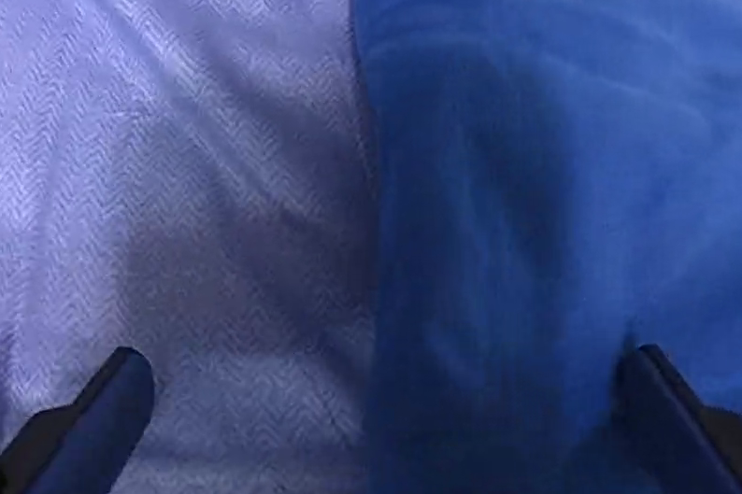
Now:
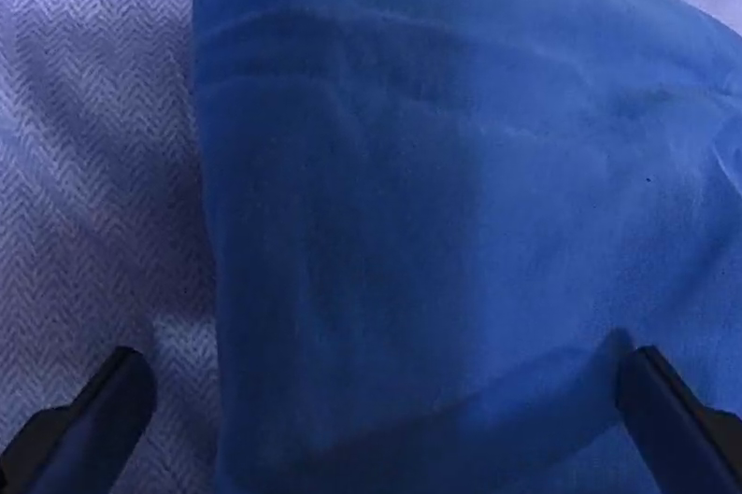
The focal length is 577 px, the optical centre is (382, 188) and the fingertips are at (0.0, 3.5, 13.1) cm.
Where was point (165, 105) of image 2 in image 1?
[326, 84]
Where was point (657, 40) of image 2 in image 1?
out of view
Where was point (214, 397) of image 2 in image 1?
[363, 331]
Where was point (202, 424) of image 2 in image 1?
[348, 356]
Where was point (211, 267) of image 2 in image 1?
[372, 205]
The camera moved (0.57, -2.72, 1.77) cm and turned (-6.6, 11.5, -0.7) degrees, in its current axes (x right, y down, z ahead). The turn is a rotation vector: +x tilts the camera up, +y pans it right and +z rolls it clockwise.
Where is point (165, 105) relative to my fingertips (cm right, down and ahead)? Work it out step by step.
In image 1: (326, 84)
Lens distortion: small
With the camera's turn undone = (326, 84) rotated by (6.6, -11.5, 0.7) degrees = (203, 6)
Parallax in y = 6 - 105 = -99 px
Pixels from centre = 6 - 188 = -182 px
Depth = (focal length * move down - pixels from centre * move ahead) / parallax = (577 * (-2.72) - (-182) * 1.77) / (-99) = (-1569.44 - (-322.14)) / (-99) = -1247.3 / (-99) = 12.6 cm
Right of the camera ~ -5.0 cm
Down from the camera ~ -1.9 cm
Offset = (right, down, depth) - fingertips = (-5.0, -1.9, 12.6) - (0.0, 3.5, 13.1) = (-5.0, -5.4, -0.5) cm
Between the fingers? no
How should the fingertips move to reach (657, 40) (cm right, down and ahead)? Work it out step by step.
In image 1: out of view, so can't triangulate
Estimated depth ~ 13.2 cm
Right of the camera ~ 7.0 cm
Down from the camera ~ -3.8 cm
Offset = (right, down, depth) - fingertips = (7.0, -3.8, 13.2) - (0.0, 3.5, 13.1) = (7.0, -7.3, 0.1) cm
Between the fingers? no
